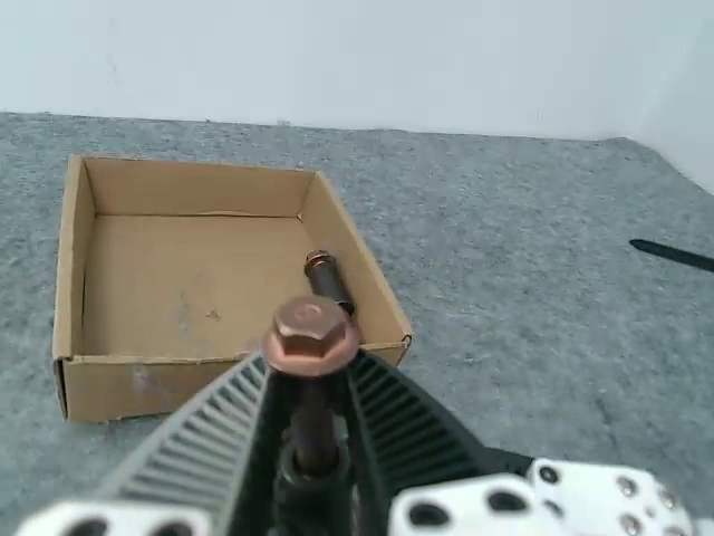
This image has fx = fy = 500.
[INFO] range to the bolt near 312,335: 11 centimeters
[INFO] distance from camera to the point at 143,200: 42 centimeters
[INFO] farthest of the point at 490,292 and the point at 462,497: the point at 490,292
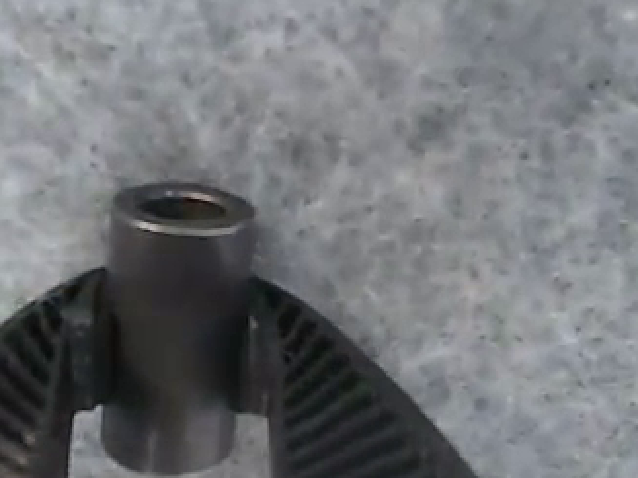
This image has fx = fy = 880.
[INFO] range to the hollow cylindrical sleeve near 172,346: 11 centimeters
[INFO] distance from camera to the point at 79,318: 11 centimeters
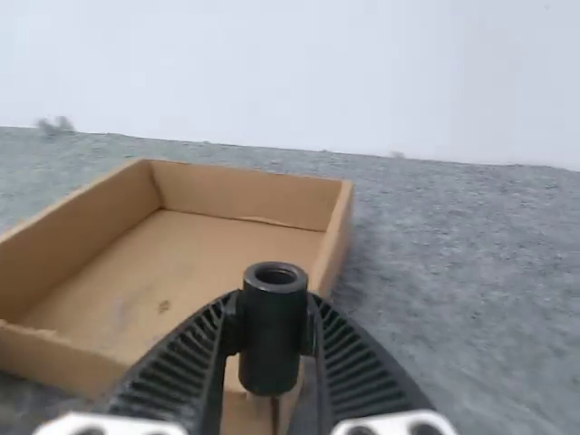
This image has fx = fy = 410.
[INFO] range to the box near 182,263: 25 centimeters
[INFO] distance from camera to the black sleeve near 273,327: 11 centimeters
